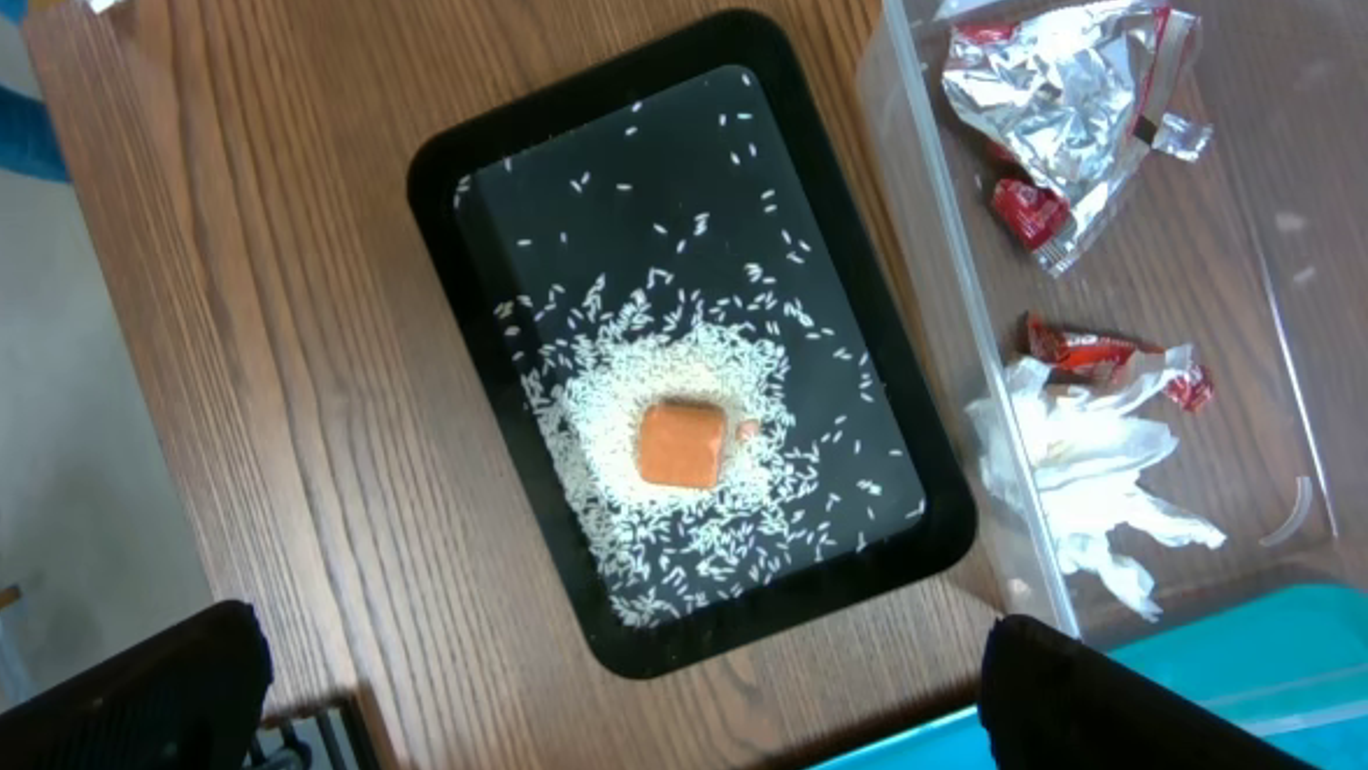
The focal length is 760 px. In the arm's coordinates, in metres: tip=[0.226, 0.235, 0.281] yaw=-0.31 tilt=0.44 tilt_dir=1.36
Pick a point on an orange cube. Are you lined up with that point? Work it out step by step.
Orange cube: pixel (682, 431)
Going straight down, the gripper lands at: (648, 439)
Gap right in the picture ~ 0.016 m
Gap up in the picture ~ 0.004 m
Picture right, in the arm's axes = (cos(yaw), sin(yaw)) = (cos(-0.31), sin(-0.31)) = (0.952, -0.305)
Picture up, in the arm's axes = (-sin(yaw), cos(yaw)) = (0.305, 0.952)
Move = gap right * picture right + gap up * picture up = 0.016 * (0.952, -0.305) + 0.004 * (0.305, 0.952) = (0.016, -0.001) m
Goal = tip + move = (0.226, 0.235) + (0.016, -0.001) = (0.242, 0.234) m
Distance to move = sqrt(0.016**2 + (-0.001)**2) = 0.016 m
Lined up (within 0.02 m)? 0.016 < 0.02, so yes
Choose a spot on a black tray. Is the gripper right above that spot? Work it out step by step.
Black tray: pixel (741, 40)
Going straight down, the gripper lands at: (648, 439)
Gap right in the picture ~ 0.043 m
Gap up in the picture ~ 0.193 m
Picture right, in the arm's axes = (cos(yaw), sin(yaw)) = (cos(-0.31), sin(-0.31)) = (0.952, -0.305)
Picture up, in the arm's axes = (-sin(yaw), cos(yaw)) = (0.305, 0.952)
Move = gap right * picture right + gap up * picture up = 0.043 * (0.952, -0.305) + 0.193 * (0.305, 0.952) = (0.100, 0.171) m
Goal = tip + move = (0.226, 0.235) + (0.100, 0.171) = (0.326, 0.406) m
Distance to move = sqrt(0.100**2 + 0.171**2) = 0.198 m
Lined up (within 0.02 m)? 0.198 >= 0.02, so no
